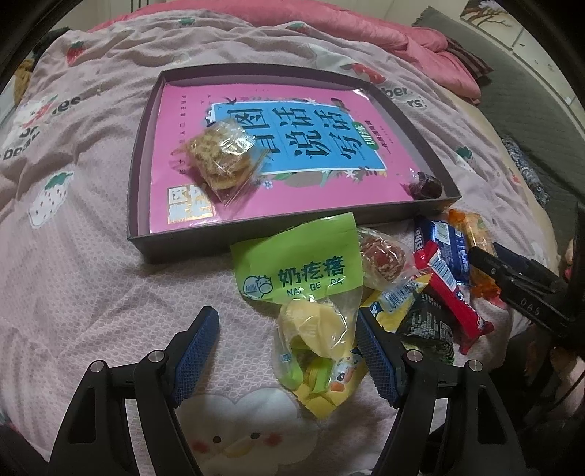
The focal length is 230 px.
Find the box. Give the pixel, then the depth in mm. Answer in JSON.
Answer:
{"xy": [252, 228], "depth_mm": 124}

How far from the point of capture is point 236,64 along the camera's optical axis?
0.654ft

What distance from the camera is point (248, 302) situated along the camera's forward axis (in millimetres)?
130

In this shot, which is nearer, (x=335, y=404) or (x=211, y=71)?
(x=335, y=404)

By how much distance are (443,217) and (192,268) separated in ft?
0.833

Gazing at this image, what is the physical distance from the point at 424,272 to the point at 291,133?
170mm

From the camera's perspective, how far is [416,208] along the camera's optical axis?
0.173 m

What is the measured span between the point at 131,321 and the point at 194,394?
0.055 meters

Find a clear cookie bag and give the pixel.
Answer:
(219, 161)

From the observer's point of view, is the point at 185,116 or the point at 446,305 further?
the point at 185,116

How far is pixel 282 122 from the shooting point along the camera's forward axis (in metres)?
0.203

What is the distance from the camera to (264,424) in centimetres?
10.1

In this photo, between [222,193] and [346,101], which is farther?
[346,101]

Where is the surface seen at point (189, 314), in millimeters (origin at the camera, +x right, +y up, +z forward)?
(-56, -37, 118)

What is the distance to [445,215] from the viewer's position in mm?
214

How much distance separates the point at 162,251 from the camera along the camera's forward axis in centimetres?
11.6

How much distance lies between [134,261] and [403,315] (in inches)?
6.90

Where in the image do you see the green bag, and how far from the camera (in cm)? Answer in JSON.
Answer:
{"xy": [311, 293], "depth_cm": 12.2}

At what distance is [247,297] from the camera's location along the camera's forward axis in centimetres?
13.1

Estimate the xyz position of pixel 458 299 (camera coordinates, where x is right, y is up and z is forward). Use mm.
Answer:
(132, -37, 135)
